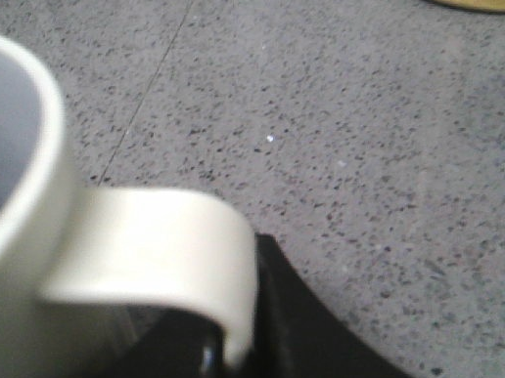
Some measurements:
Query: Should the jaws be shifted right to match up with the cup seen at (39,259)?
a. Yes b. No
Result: b
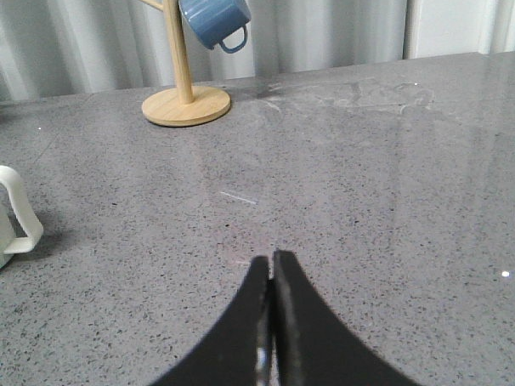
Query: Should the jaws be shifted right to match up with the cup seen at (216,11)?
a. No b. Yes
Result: a
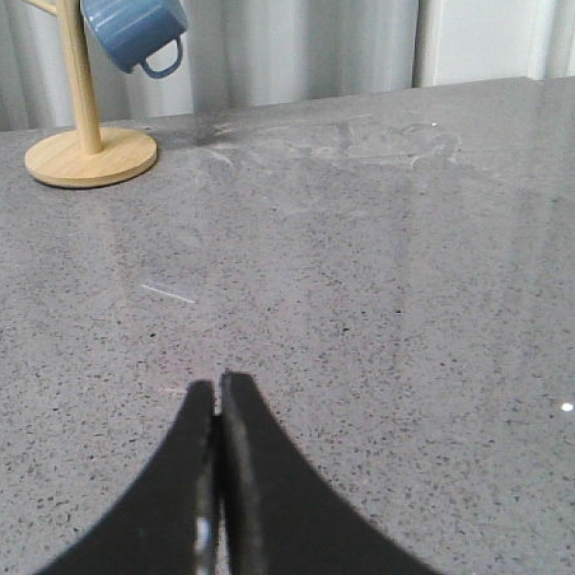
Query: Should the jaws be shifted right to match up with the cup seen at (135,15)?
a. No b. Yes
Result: a
